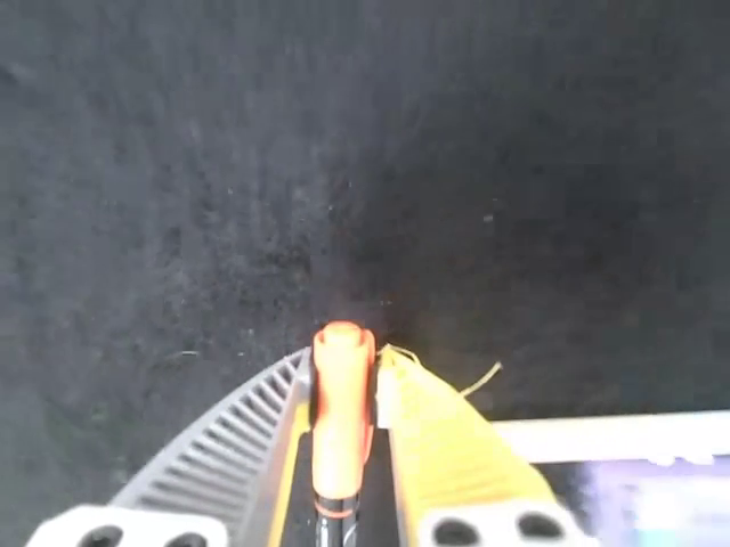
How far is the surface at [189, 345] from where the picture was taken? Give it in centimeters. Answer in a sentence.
In this image, the depth of the surface at [189, 345] is roughly 19.3 cm.

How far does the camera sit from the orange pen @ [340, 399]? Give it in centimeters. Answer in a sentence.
The orange pen @ [340, 399] lies at roughly 13.1 cm from the camera.

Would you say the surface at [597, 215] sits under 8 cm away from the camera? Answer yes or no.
No

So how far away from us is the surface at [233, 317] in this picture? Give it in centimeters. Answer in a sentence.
The depth of the surface at [233, 317] is 18.7 cm.

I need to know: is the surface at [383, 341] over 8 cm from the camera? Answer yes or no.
Yes

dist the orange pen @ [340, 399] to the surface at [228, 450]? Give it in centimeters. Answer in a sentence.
In the real scene, the orange pen @ [340, 399] and the surface at [228, 450] are separated by 3.6 cm, point to point.

